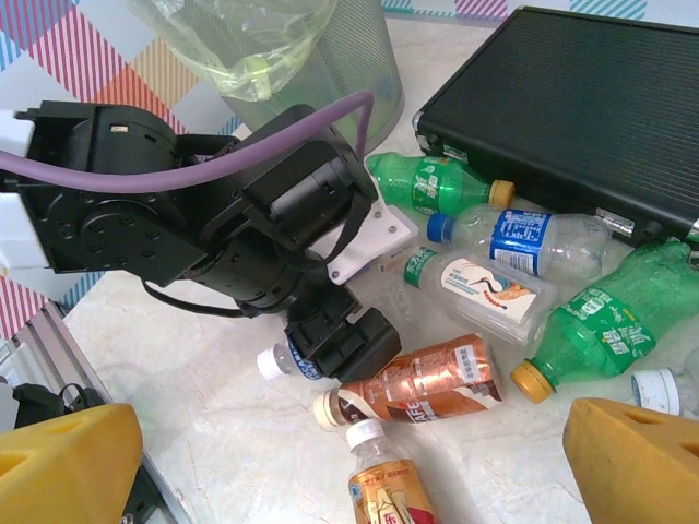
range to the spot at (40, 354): 62 cm.
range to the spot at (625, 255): 37 cm.
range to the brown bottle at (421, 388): 34 cm.
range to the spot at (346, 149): 25 cm.
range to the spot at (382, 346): 33 cm.
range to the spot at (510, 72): 46 cm.
